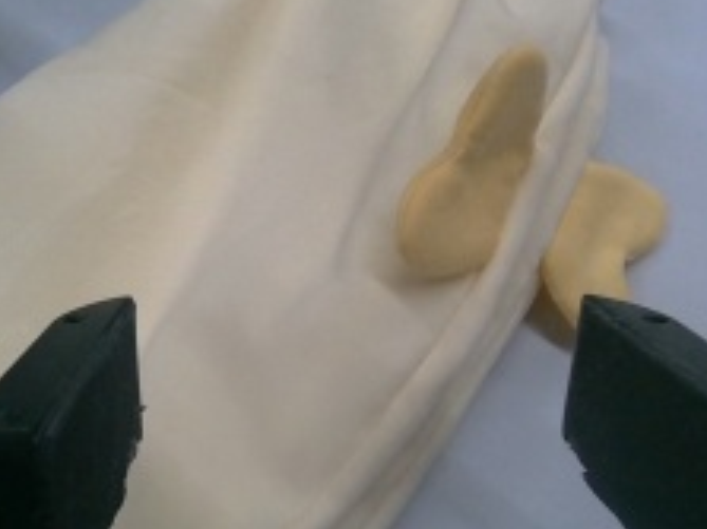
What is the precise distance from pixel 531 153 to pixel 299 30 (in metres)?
0.080

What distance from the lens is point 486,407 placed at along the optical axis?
16.1 centimetres

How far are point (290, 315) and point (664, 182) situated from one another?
10.9 cm

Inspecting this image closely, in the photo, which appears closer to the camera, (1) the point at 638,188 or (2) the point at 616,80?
(1) the point at 638,188

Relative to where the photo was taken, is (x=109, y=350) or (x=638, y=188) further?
(x=638, y=188)

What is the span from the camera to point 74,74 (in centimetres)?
18.8

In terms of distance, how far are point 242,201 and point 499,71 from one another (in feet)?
0.226

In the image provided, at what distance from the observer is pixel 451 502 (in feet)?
0.494

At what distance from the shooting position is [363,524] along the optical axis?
140 mm

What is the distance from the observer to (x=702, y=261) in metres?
0.177

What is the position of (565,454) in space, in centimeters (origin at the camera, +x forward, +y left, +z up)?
(15.5, -4.6, -4.2)

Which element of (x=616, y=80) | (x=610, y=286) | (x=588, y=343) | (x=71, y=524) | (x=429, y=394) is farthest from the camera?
(x=616, y=80)

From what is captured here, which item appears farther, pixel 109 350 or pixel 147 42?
pixel 147 42

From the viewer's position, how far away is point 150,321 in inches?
6.20

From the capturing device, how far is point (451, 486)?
15.2 cm

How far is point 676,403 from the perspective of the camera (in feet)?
0.257

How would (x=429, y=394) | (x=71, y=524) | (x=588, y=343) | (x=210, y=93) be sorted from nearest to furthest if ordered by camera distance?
(x=71, y=524) → (x=588, y=343) → (x=429, y=394) → (x=210, y=93)

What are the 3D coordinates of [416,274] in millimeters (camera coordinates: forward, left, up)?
(140, -12, -2)

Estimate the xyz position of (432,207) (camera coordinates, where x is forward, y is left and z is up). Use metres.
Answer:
(0.133, -0.015, 0.011)

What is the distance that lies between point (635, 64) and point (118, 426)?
19.0 cm

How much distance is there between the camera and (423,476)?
15.3cm

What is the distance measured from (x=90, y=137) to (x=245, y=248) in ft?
0.179

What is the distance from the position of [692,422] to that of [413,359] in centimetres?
6.7
